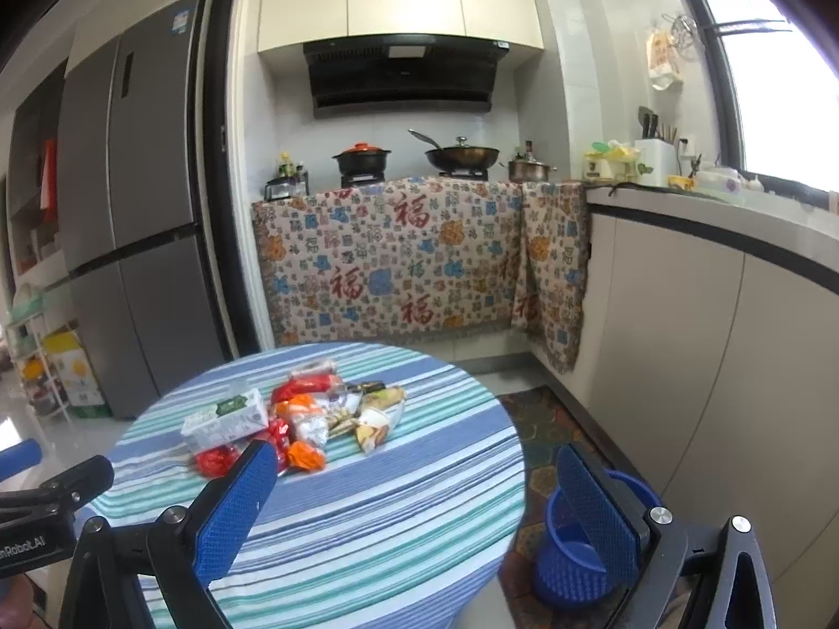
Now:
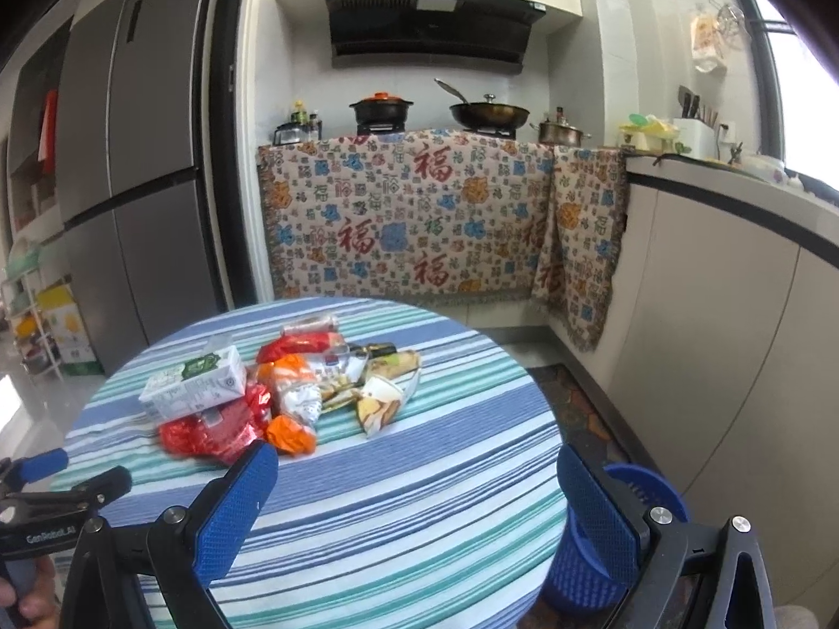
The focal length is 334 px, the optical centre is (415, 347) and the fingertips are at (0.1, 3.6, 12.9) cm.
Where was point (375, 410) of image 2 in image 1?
[370, 434]
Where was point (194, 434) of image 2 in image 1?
[228, 460]
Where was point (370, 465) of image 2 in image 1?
[368, 475]
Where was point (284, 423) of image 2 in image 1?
[300, 447]
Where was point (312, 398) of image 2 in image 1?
[321, 427]
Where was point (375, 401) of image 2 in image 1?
[370, 427]
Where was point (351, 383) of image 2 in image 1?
[350, 414]
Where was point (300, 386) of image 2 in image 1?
[311, 418]
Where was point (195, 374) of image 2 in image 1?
[228, 412]
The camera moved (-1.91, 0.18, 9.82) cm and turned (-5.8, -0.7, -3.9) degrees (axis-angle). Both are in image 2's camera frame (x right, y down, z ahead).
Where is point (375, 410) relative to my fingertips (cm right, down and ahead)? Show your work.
Match in image 1: (370, 434)
Lens distortion: too large to triangulate
Estimated depth ≈ 35.1 cm
Right of the camera ≈ -4.3 cm
Down from the camera ≈ 6.8 cm
Offset = (right, down, depth) - fingertips = (-4.3, 6.8, 35.1) - (0.1, 3.6, 12.9) = (-4.4, 3.2, 22.2) cm
Would closing now pinch that exact spot? no
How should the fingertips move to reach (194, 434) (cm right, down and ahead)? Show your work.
Match in image 1: (228, 460)
Lens distortion: too large to triangulate
Estimated depth ≈ 26.3 cm
Right of the camera ≈ -21.4 cm
Down from the camera ≈ 8.5 cm
Offset = (right, down, depth) - fingertips = (-21.4, 8.5, 26.3) - (0.1, 3.6, 12.9) = (-21.5, 4.9, 13.4) cm
Would closing now pinch that exact spot? no
